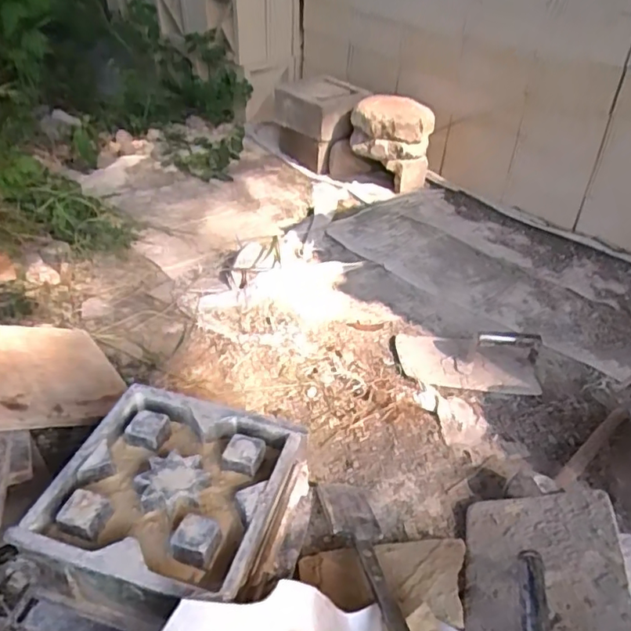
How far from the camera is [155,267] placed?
1.17 meters

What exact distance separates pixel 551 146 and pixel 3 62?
1.29 m

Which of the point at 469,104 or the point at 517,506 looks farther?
the point at 469,104

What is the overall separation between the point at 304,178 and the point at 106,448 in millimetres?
1122

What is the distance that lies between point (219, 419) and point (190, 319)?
405 millimetres

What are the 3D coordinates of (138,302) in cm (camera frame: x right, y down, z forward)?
(-33.3, -2.4, 107.6)

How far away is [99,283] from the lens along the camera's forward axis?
1125mm

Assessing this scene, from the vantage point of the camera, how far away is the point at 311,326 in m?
1.05

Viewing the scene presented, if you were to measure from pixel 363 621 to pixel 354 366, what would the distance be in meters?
0.45

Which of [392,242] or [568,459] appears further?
[392,242]

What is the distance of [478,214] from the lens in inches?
59.35

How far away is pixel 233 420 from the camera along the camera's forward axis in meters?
0.68

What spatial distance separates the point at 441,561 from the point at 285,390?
356 millimetres

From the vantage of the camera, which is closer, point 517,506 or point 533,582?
point 533,582

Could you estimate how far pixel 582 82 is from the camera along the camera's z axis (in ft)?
4.25

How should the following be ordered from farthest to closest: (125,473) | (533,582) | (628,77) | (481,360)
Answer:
(628,77) > (481,360) > (125,473) > (533,582)

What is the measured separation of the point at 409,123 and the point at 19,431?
3.771ft

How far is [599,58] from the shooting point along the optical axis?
4.123 feet

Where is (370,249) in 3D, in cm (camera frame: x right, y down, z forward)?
(12.4, -14.9, 129.4)

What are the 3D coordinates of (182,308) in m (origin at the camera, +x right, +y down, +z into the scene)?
(-0.246, -0.012, 1.060)

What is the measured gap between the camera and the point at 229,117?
1.84m

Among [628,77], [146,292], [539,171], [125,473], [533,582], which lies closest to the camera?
[533,582]

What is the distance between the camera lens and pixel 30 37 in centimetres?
125.9
